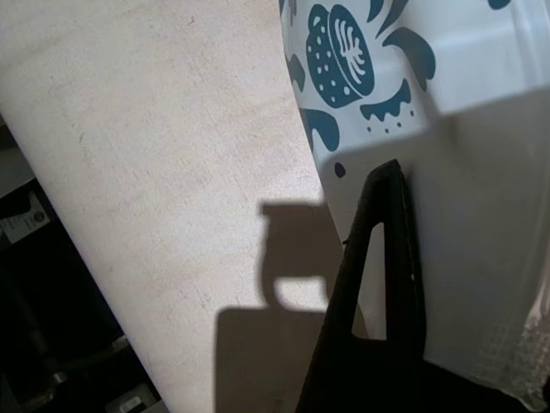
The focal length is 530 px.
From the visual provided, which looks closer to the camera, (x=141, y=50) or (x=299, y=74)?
(x=299, y=74)

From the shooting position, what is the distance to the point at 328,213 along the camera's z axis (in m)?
0.18

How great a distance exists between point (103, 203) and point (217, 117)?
0.159 ft

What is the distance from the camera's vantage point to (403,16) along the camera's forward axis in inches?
3.78

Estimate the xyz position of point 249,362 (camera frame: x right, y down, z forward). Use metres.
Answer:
(-0.008, 0.052, 0.182)

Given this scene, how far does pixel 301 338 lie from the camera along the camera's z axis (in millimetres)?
179

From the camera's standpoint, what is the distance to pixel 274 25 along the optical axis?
0.606 feet

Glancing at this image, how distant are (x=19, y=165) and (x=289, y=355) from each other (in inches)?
24.40

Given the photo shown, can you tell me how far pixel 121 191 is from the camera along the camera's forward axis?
192mm

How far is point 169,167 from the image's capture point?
0.619 feet

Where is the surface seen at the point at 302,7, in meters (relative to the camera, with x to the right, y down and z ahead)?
(0.007, -0.047, 0.125)

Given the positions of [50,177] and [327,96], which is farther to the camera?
[50,177]

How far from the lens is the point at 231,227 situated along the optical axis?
0.606ft

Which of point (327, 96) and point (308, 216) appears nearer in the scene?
point (327, 96)

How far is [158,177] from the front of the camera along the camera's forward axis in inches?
7.46

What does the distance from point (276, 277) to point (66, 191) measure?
0.264ft

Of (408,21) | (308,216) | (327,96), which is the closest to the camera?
(408,21)

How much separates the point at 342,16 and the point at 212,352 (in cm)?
12.0

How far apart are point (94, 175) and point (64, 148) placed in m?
0.01

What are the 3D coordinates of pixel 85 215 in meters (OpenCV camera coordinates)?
(-0.064, 0.003, 0.198)

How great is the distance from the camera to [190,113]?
0.617 ft

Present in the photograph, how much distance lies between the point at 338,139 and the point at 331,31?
0.083ft

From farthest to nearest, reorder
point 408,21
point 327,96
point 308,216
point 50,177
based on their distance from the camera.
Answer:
point 50,177 → point 308,216 → point 327,96 → point 408,21
